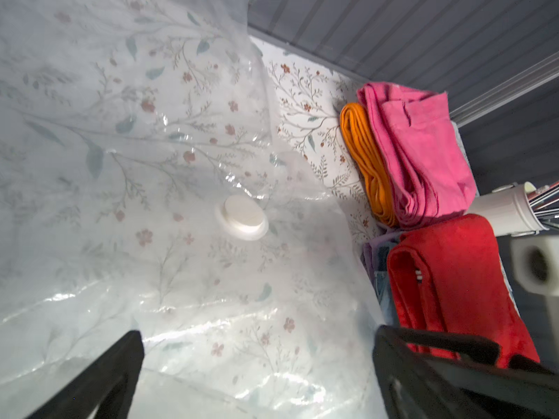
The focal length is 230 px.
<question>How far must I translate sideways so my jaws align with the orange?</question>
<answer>Looks like 190 millimetres to the right.</answer>
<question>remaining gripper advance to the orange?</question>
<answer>337 millimetres or so.</answer>
